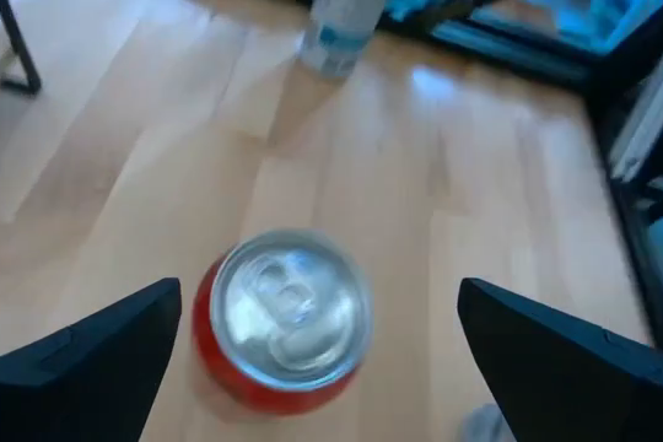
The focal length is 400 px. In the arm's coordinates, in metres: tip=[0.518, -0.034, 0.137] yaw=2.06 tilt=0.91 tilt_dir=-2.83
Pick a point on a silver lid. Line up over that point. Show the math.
Silver lid: pixel (291, 317)
Where the gripper would land: (290, 327)
Error right in the image ≈ 0.001 m
Error up in the image ≈ 0.003 m
Image right, in the arm's axes = (cos(yaw), sin(yaw)) = (cos(2.06), sin(2.06)) = (-0.470, 0.883)
Image up, in the arm's axes = (-sin(yaw), cos(yaw)) = (-0.883, -0.470)
Move = error right × image right + error up × image up = 0.001 × (-0.470, 0.883) + 0.003 × (-0.883, -0.470) = (-0.003, -0.001) m
New position = tip + move = (0.518, -0.034) + (-0.003, -0.001) = (0.515, -0.035) m
Distance to move = √((-0.003)² + (-0.001)²) = 0.003 m
Lined up before moving (within 0.02 m)? 0.003 < 0.02, so yes
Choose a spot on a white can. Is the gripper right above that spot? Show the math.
White can: pixel (345, 19)
Where the gripper would land: (290, 327)
Error right in the image ≈ 0.062 m
Error up in the image ≈ 0.270 m
Image right, in the arm's axes = (cos(yaw), sin(yaw)) = (cos(2.06), sin(2.06)) = (-0.470, 0.883)
Image up, in the arm's axes = (-sin(yaw), cos(yaw)) = (-0.883, -0.470)
Move = error right × image right + error up × image up = 0.062 × (-0.470, 0.883) + 0.270 × (-0.883, -0.470) = (-0.268, -0.072) m
New position = tip + move = (0.518, -0.034) + (-0.268, -0.072) = (0.250, -0.106) m
Distance to move = √((-0.268)² + (-0.072)²) = 0.278 m
Lined up (within 0.02 m)? 0.278 ≥ 0.02, so no
